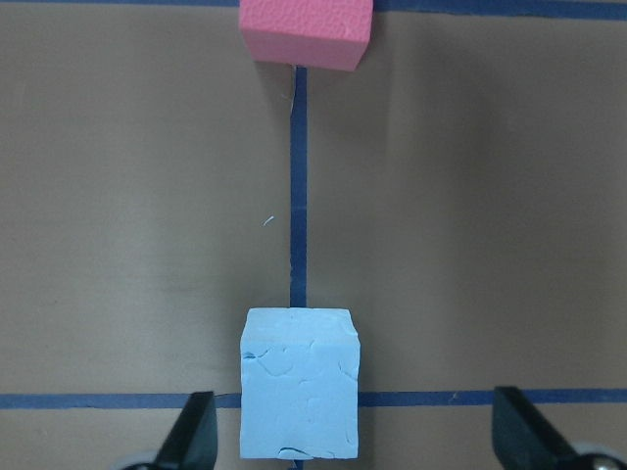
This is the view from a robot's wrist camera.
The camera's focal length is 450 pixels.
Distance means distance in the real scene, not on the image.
Euclidean the point at (179,236)–the point at (174,179) ... 1.3 inches
the point at (443,45) to the point at (482,28) dist ... 1.0 inches
the point at (179,236) z distance from camera ... 10.6 inches
the point at (602,17) distance from lens ... 10.3 inches
camera-to-point at (304,358) distance ... 8.7 inches
3D dist the point at (304,358) to the point at (602,17) ... 10.1 inches
